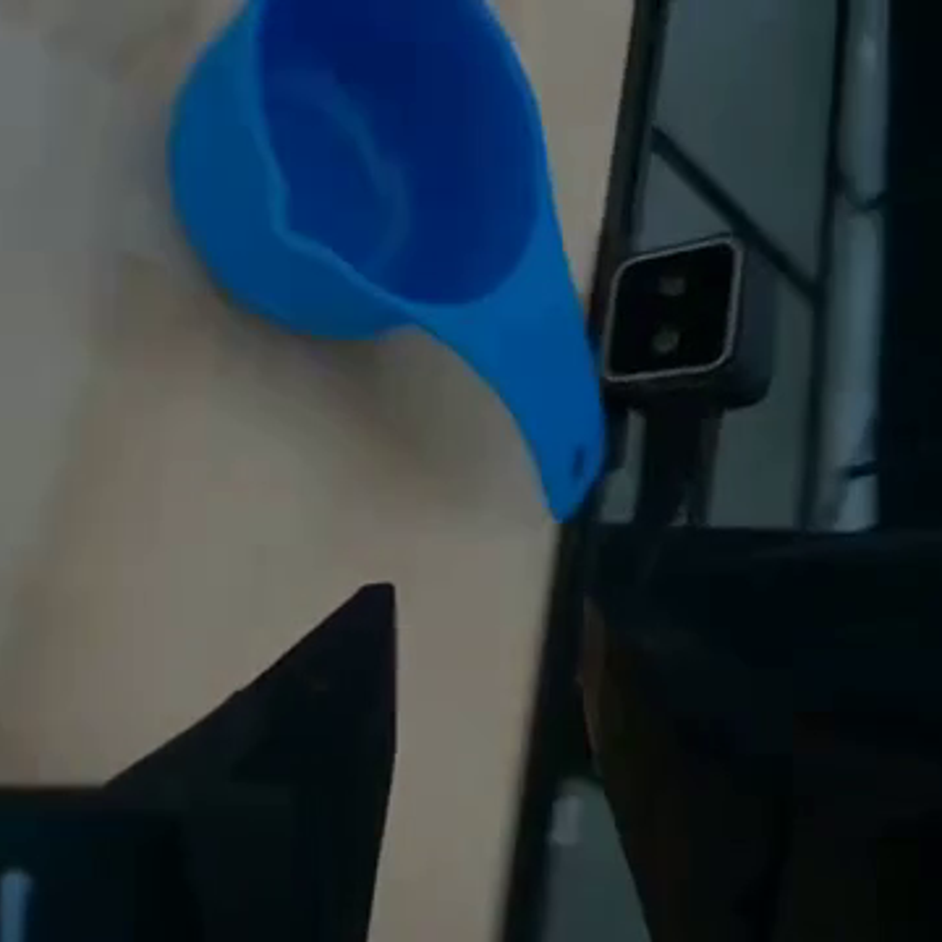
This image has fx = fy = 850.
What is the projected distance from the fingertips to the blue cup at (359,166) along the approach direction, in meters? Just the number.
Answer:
0.136
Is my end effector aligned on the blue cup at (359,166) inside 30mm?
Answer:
nope
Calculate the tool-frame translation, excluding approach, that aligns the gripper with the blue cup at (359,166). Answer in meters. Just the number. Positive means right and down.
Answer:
-0.027, -0.057
